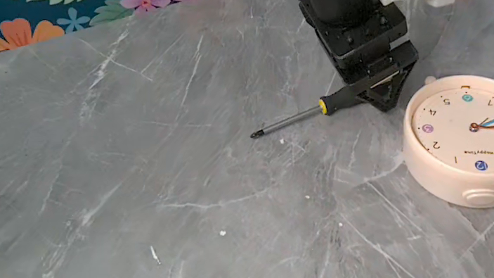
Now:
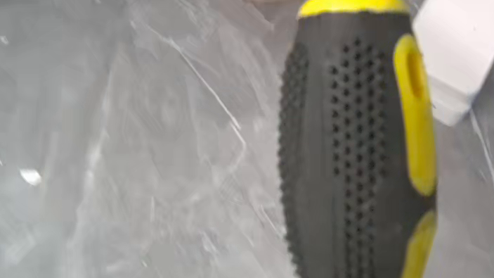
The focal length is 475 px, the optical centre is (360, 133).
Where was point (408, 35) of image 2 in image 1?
moved
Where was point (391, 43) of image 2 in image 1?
moved
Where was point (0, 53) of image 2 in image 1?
[217, 246]
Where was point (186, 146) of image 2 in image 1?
out of view
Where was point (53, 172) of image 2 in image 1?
out of view
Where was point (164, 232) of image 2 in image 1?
out of view
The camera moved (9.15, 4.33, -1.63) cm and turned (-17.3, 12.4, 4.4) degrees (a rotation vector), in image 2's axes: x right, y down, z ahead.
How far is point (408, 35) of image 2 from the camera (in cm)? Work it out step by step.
Match in image 1: it moved, so can't triangulate
Estimated depth ≈ 6.7 cm
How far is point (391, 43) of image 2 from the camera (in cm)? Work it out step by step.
Match in image 1: it moved, so can't triangulate
Estimated depth ≈ 6.5 cm
